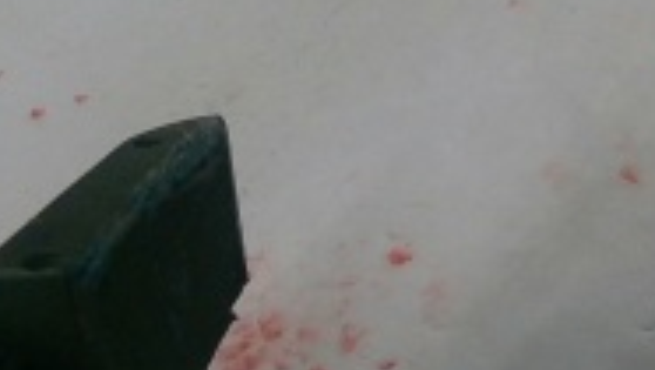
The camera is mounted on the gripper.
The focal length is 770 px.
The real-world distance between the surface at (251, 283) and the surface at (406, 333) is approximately 0.035 meters.
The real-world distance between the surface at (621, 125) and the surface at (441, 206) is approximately 0.038 meters.
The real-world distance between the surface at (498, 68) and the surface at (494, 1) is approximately 0.020 meters.
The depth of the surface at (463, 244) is 0.141 meters.
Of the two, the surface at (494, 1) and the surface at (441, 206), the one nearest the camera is the surface at (441, 206).
